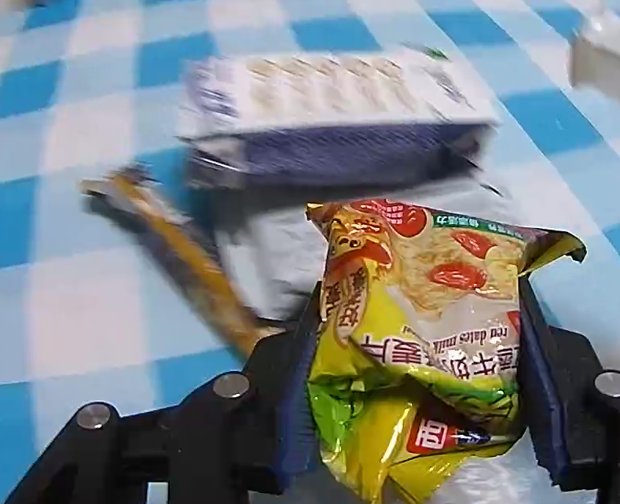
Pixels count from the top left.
The distance between the camera and the worktop at [38, 288] comes out to 19.3 centimeters.
The segment joining the point at [204, 336] and the worktop at [38, 288] has a length of 8.3 centimeters.
The distance from the camera to the point at [462, 16] exceeds that to the point at [204, 336] by 15.0 centimeters.
